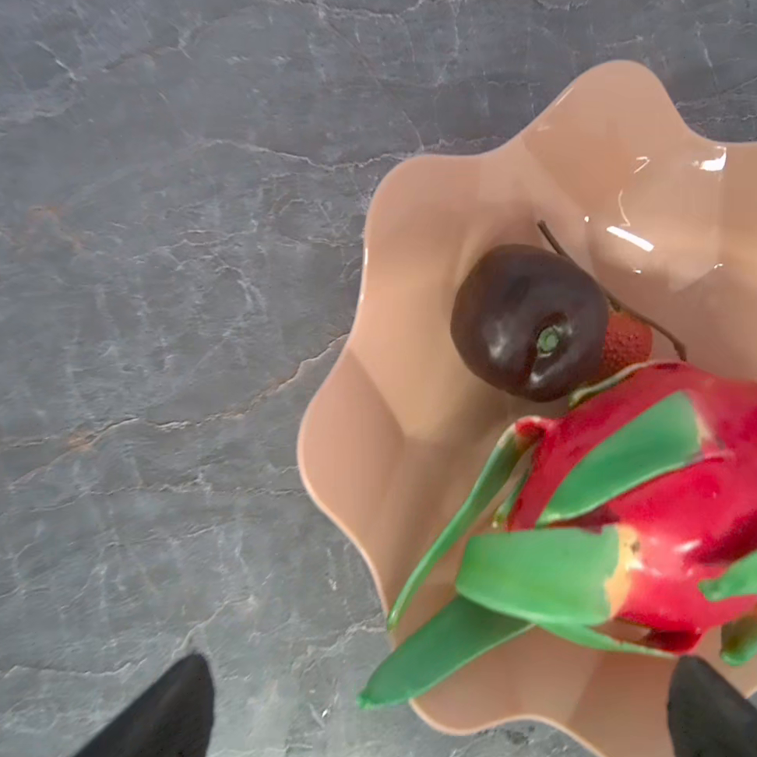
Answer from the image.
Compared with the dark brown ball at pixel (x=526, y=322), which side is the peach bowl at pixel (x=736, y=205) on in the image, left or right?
right
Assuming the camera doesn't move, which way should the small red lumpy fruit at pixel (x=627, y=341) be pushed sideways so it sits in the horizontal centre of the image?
left
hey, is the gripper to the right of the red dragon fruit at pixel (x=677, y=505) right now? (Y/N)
N.
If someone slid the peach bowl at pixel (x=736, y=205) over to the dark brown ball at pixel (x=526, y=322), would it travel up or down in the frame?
down
